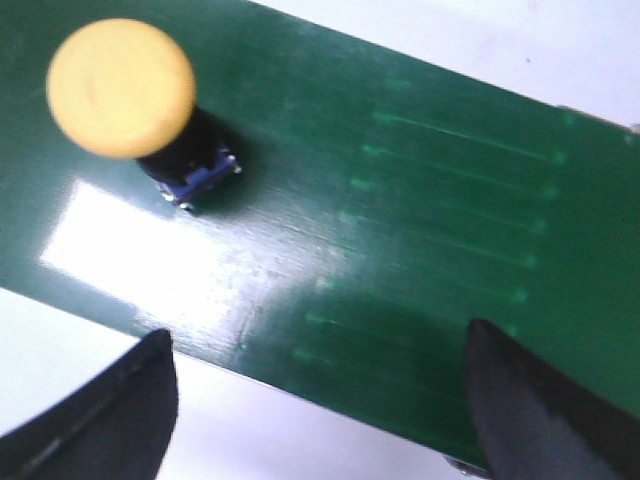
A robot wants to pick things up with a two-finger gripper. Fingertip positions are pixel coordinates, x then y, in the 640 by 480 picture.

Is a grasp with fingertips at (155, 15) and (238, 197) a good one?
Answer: Yes

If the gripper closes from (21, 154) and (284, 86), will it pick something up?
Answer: Yes

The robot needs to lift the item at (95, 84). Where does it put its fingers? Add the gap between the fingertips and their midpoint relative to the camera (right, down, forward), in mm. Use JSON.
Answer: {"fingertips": [[80, 187], [222, 60]], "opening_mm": 59, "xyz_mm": [-53, -33, 154]}

